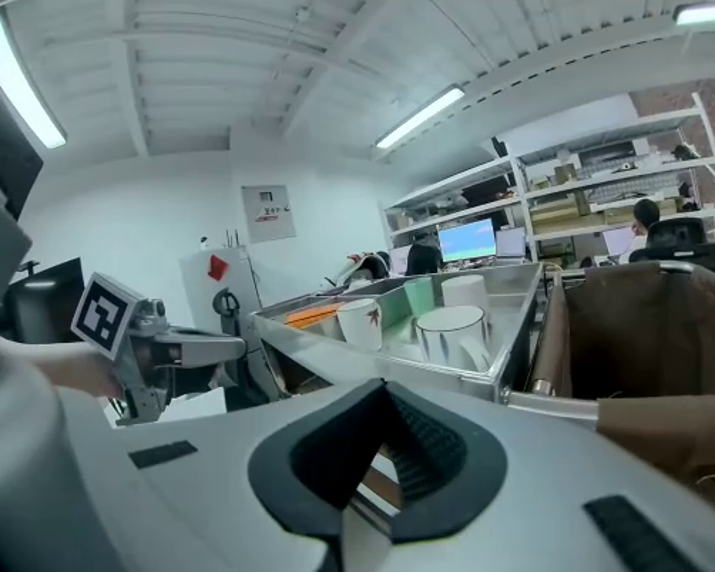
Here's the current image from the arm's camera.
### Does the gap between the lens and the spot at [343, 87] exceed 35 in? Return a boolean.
true

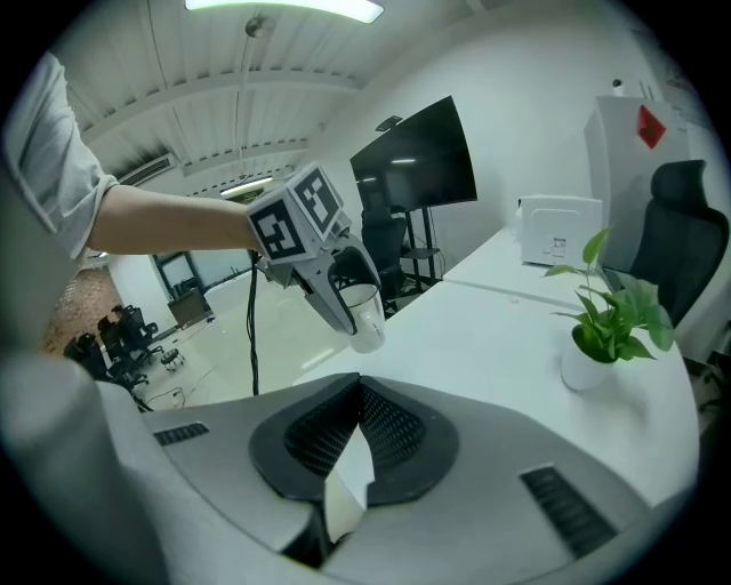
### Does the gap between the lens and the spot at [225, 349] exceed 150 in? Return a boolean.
false

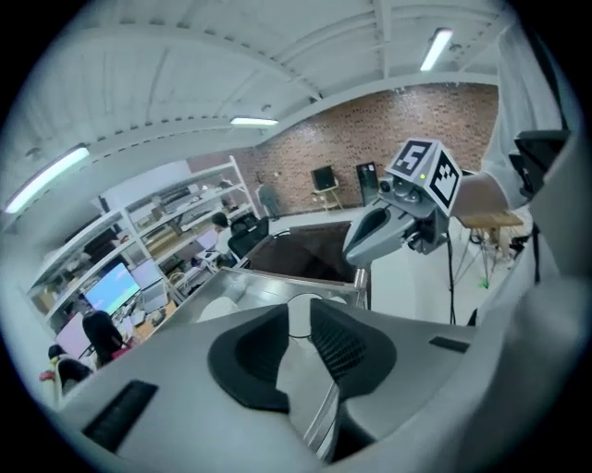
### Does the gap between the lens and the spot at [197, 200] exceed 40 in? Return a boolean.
true

